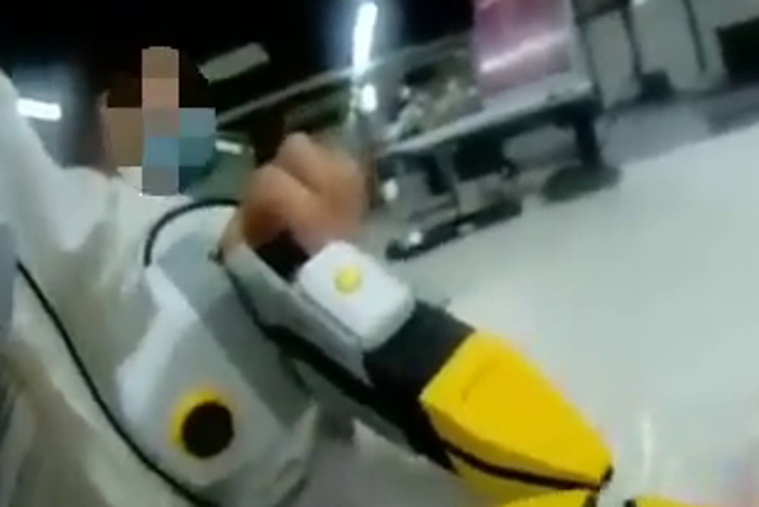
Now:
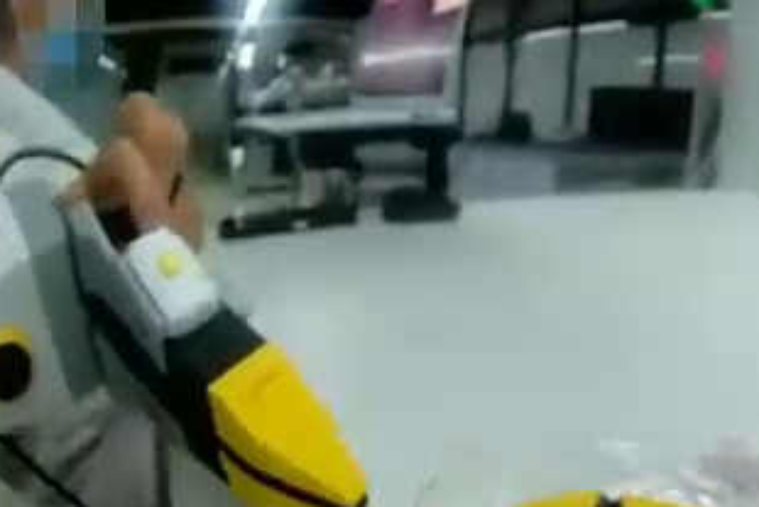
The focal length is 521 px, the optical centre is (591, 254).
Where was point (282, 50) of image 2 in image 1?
[402, 82]
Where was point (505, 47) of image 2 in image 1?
[619, 15]
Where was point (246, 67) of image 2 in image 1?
[371, 108]
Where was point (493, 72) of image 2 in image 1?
[615, 41]
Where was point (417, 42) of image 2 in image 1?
[530, 32]
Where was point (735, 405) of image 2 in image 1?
out of view
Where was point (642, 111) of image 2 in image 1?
out of view
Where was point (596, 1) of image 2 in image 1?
out of view
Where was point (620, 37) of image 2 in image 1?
out of view
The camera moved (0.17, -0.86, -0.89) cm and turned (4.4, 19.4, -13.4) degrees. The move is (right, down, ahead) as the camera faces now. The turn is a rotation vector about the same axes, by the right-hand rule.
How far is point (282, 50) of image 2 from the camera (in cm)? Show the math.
Match in image 1: (402, 82)
Lens distortion: too large to triangulate
Depth ≈ 366.2 cm
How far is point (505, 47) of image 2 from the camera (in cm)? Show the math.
Match in image 1: (619, 15)
Lens distortion: too large to triangulate
Depth ≈ 458.0 cm
